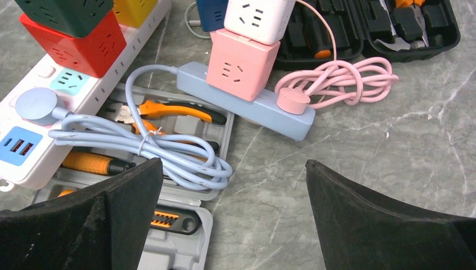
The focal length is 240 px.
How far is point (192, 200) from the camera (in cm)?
27.6
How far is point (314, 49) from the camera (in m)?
0.333
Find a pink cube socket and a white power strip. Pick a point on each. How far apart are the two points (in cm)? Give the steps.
Pink cube socket: pixel (242, 58), depth ≈ 24.6 cm
White power strip: pixel (32, 157), depth ≈ 22.9 cm
Gap across the image ≈ 22.3 cm
Depth gap = 24.6 - 22.9 = 1.7 cm
Straight-line distance = sqrt(gap across the image^2 + depth gap^2) = sqrt(22.3^2 + 1.7^2) = 22.4 cm
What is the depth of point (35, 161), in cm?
22.8
